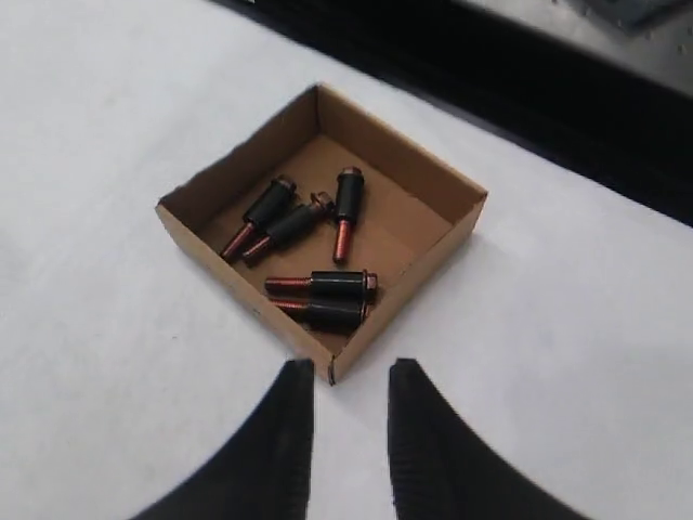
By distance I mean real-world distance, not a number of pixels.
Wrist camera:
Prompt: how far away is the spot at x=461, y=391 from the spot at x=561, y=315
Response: 9.4 cm.

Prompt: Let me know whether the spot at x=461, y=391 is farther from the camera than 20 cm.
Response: Yes.

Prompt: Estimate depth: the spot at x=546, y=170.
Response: 44.5 cm.

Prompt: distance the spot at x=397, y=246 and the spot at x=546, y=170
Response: 14.9 cm.

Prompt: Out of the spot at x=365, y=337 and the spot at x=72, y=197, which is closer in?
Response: The spot at x=365, y=337.

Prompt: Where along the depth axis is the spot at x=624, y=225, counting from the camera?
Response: 42.1 cm.

